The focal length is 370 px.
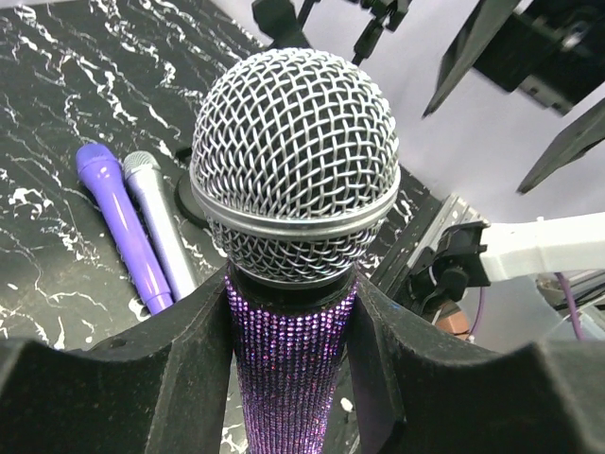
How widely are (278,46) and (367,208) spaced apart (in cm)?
30.5

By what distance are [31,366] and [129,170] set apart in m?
0.473

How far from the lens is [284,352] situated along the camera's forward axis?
111 millimetres

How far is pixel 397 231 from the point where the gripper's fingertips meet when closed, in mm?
544

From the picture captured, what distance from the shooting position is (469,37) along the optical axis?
0.793ft

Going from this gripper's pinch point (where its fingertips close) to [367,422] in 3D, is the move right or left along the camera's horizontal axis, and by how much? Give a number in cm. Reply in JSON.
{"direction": "right", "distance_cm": 2.2}

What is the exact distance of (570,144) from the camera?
0.765 ft

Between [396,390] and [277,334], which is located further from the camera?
[277,334]

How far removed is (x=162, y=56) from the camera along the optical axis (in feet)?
2.159

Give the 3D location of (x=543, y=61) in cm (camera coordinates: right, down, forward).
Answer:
(17.8, -12.2, 26.3)

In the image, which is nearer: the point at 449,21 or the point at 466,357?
the point at 466,357

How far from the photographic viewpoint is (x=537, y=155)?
0.652 meters

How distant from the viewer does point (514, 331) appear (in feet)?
2.104

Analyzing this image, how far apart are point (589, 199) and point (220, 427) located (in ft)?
2.539

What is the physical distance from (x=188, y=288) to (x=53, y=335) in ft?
0.456

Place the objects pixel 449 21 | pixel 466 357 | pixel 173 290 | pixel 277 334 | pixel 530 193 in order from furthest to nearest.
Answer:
pixel 530 193
pixel 449 21
pixel 173 290
pixel 277 334
pixel 466 357

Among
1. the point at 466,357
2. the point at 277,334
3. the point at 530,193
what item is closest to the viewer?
the point at 466,357

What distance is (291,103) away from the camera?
0.247 feet

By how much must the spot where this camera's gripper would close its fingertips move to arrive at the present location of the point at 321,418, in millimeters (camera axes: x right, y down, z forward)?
(12, 57, -2)

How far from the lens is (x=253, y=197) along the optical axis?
78 millimetres

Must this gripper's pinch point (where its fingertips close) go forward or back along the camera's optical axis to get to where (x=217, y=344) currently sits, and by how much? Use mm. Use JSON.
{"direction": "back", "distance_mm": 44}

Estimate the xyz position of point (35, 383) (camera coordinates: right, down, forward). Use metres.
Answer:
(-0.026, 0.015, 0.036)

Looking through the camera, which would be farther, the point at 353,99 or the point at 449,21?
the point at 449,21

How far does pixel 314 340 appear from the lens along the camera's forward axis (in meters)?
0.108

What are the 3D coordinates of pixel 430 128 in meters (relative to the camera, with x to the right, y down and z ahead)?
(0.265, -0.200, 0.725)

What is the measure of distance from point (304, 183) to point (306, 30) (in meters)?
0.798
